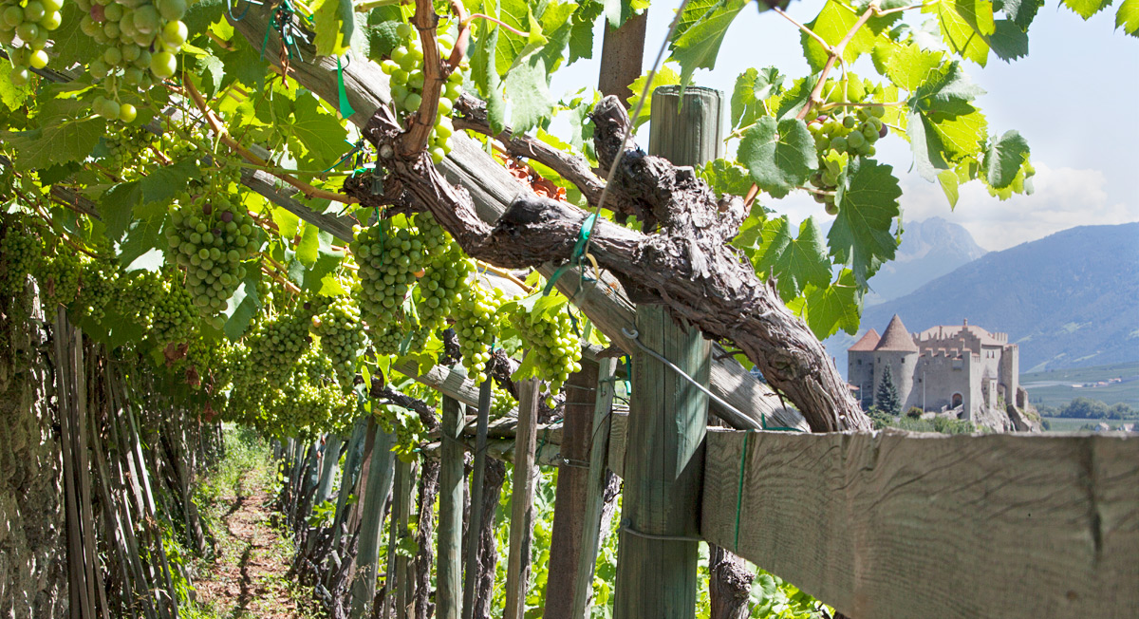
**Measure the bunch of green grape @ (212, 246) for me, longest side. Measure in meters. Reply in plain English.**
About 0.2 metres, I think.

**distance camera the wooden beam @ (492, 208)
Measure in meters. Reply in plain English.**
Close to 1.3 metres.

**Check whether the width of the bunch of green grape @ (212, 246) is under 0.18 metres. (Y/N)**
Y.

